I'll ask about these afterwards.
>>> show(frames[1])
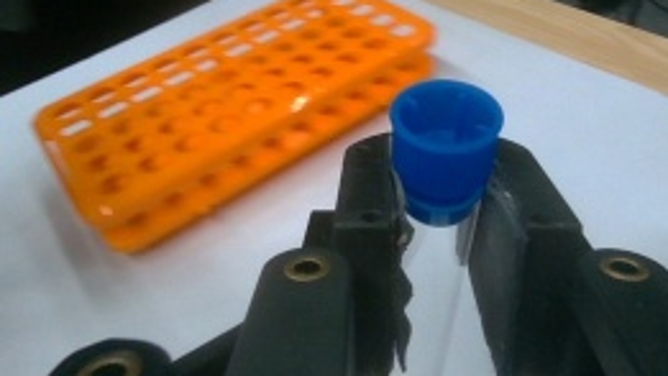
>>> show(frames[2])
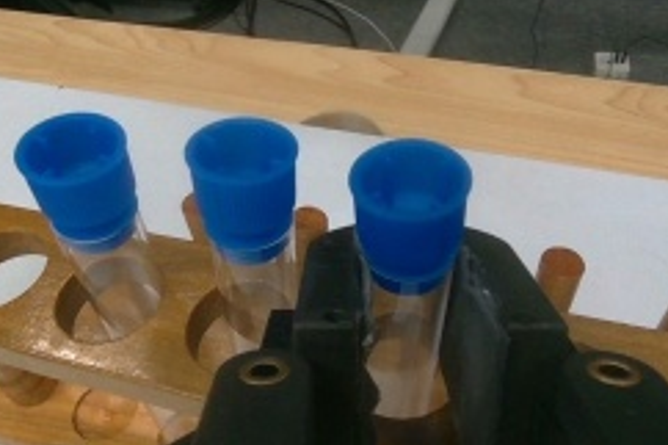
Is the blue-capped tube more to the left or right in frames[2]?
left
